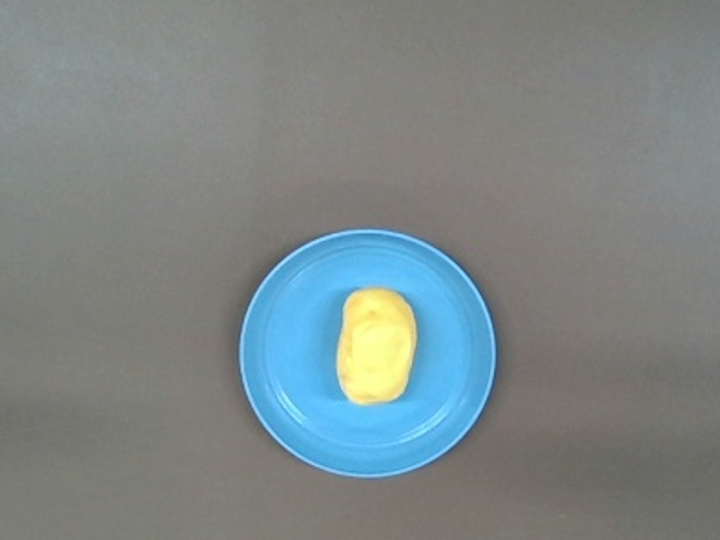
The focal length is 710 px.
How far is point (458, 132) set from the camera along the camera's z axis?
54.3 centimetres

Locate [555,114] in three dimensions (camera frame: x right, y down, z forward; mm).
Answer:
(149, -118, 539)

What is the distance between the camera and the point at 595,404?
56.1 centimetres

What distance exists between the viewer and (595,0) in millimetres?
528

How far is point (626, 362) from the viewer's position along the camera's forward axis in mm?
557

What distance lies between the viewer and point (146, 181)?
556 mm

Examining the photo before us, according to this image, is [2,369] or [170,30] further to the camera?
[2,369]

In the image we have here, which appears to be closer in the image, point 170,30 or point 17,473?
point 170,30

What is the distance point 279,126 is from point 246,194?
5.7cm

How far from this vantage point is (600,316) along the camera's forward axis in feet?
1.818

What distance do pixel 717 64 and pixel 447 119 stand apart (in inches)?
8.18

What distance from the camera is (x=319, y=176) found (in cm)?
55.1

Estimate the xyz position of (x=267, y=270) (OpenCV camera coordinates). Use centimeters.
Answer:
(-7.2, 0.2, 56.1)

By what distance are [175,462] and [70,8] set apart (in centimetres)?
35.9

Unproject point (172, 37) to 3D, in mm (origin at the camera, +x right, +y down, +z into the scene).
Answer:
(-139, -171, 543)

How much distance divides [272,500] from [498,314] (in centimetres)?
24.3

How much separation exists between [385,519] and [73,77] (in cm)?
42.5

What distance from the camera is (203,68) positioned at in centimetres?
54.5

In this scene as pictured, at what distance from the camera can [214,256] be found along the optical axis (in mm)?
561

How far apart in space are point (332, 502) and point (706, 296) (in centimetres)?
34.8
